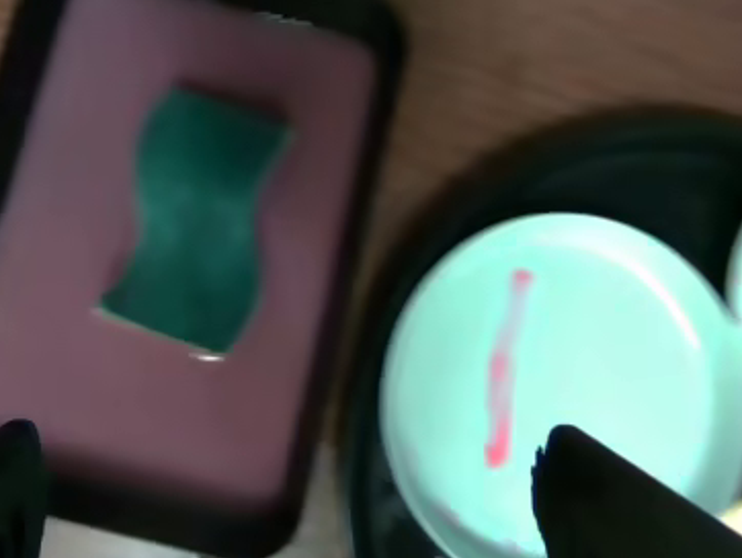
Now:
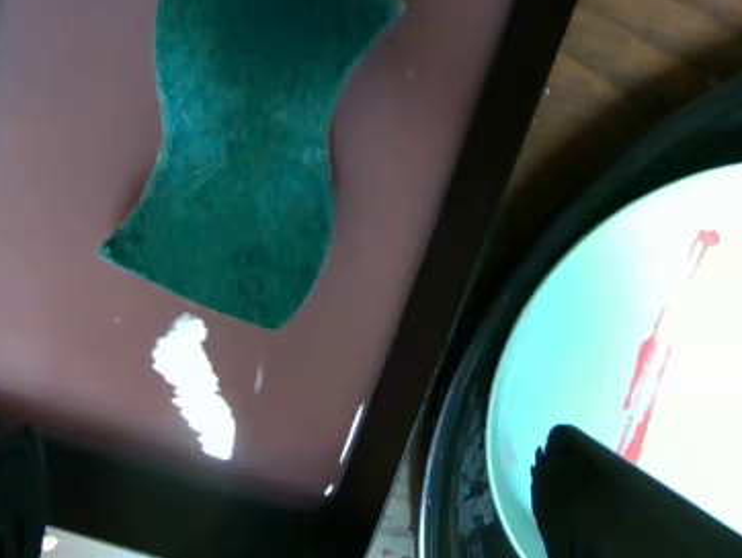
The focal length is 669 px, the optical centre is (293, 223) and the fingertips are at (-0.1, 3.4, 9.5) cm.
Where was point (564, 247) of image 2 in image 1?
[419, 284]
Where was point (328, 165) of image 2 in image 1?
[254, 238]
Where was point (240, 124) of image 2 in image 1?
[191, 215]
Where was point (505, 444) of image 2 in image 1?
[408, 451]
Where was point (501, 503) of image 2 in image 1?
[412, 500]
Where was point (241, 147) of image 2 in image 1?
[193, 230]
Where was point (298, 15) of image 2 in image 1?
[226, 141]
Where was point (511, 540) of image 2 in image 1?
[428, 532]
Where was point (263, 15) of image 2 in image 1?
[204, 143]
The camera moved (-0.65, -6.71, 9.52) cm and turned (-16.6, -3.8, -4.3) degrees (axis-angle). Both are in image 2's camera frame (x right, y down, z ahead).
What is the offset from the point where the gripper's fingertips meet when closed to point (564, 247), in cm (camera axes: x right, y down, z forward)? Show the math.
Match in image 1: (419, 284)
Lens distortion: small
Corrected for the turn = (419, 284) rotated by (16.6, 3.8, 4.3) degrees = (470, 99)
Shift in y = 99 - 247 = -148 px
Pixels from centre = 99 - 223 = -124 px
Depth = (focal length * move down - pixels from centre * move ahead) / shift = (669 * (-6.71) - (-124) * 9.52) / (-148) = (-4488.99 - (-1180.48)) / (-148) = -3308.51 / (-148) = 22.4 cm
Right of the camera = (x - centre x) * depth / focal length = (564 - 293) * 22.4 / 669 = 9.1 cm
Down from the camera = (y - centre y) * depth / focal length = (247 - 223) * 22.4 / 669 = 0.8 cm
Offset = (right, down, depth) - fingertips = (9.1, 0.8, 22.4) - (-0.1, 3.4, 9.5) = (9.2, -2.6, 12.9) cm
Between the fingers? no
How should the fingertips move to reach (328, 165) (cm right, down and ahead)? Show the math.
Match in image 1: (254, 238)
Lens distortion: small
Corrected for the turn = (254, 238) rotated by (16.6, 3.8, 4.3) degrees = (305, 39)
Shift in y = 39 - 165 = -126 px
Pixels from centre = 39 - 223 = -184 px
Depth = (focal length * move down - pixels from centre * move ahead) / shift = (669 * (-6.71) - (-184) * 9.52) / (-126) = (-4488.99 - (-1751.68)) / (-126) = -2737.31 / (-126) = 21.7 cm
Right of the camera = (x - centre x) * depth / focal length = (328 - 293) * 21.7 / 669 = 1.1 cm
Down from the camera = (y - centre y) * depth / focal length = (165 - 223) * 21.7 / 669 = -1.9 cm
Offset = (right, down, depth) - fingertips = (1.1, -1.9, 21.7) - (-0.1, 3.4, 9.5) = (1.2, -5.3, 12.2) cm
Between the fingers? no
